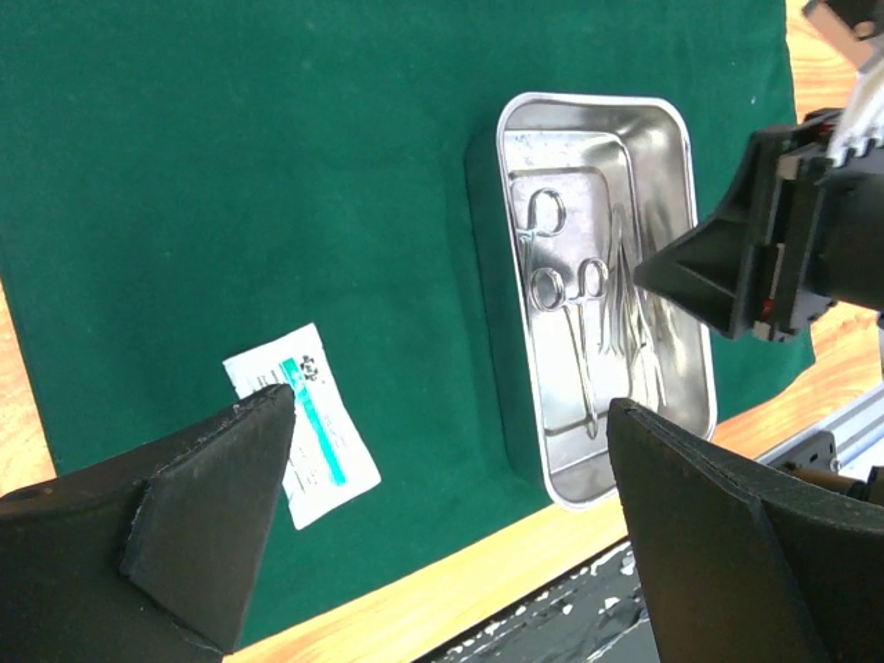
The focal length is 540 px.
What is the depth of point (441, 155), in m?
0.31
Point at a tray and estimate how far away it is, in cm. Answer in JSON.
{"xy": [587, 166], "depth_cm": 37.0}
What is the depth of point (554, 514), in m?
0.37
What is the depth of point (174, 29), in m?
0.24
